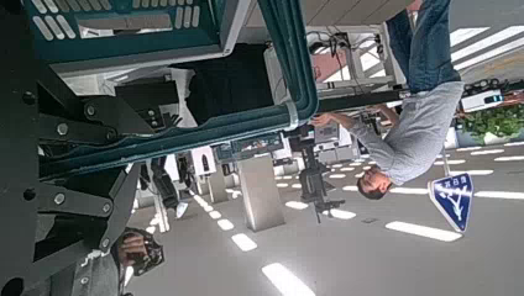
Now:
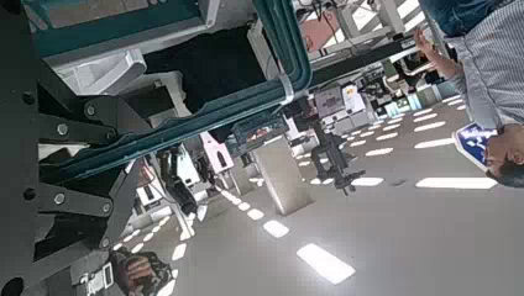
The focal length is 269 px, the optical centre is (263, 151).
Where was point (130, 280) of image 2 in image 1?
[123, 253]
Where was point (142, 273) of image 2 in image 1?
[136, 249]
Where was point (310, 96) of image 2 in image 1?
[310, 122]
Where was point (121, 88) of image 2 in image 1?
[142, 74]
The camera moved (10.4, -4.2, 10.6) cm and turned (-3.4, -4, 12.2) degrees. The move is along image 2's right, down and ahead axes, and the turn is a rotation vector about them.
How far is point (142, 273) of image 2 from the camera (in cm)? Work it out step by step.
Same point in image 1: (136, 249)
Lens distortion: small
Corrected for the turn = (136, 249) rotated by (3.4, 4, -12.2) degrees = (181, 250)
Disparity in x = 181 − 142 = 39 px
Pixels from centre = 181 − 263 = -82 px
Depth = (focal length × move right − pixels from centre × move ahead) ÷ disparity = (269 × 10.4 − (-82) × 10.6) ÷ 39 = (2797.6 − (-869.2)) ÷ 39 = 3666.8 ÷ 39 = 94.0 cm
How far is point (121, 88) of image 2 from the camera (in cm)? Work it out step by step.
Same point in image 1: (142, 74)
Lens distortion: small
Corrected for the turn = (142, 74) rotated by (3.4, 4, -12.2) degrees = (147, 84)
Disparity in x = 147 − 121 = 26 px
Pixels from centre = 147 − 263 = -116 px
Depth = (focal length × move right − pixels from centre × move ahead) ÷ disparity = (269 × 10.4 − (-116) × 10.6) ÷ 26 = (2797.6 − (-1229.6)) ÷ 26 = 4027.2 ÷ 26 = 154.9 cm
